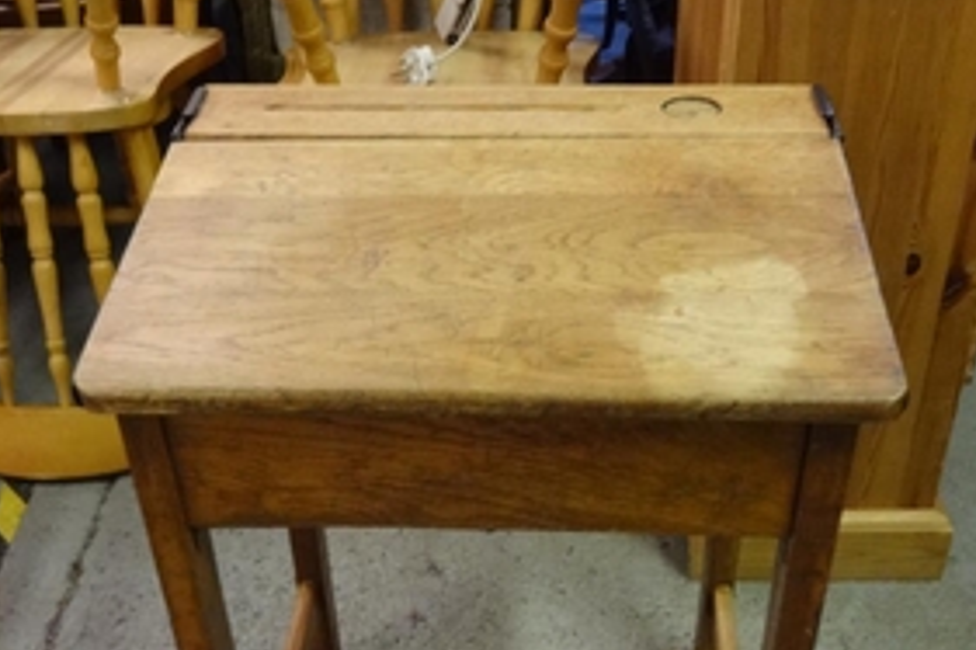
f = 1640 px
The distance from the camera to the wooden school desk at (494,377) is 116.9 cm.
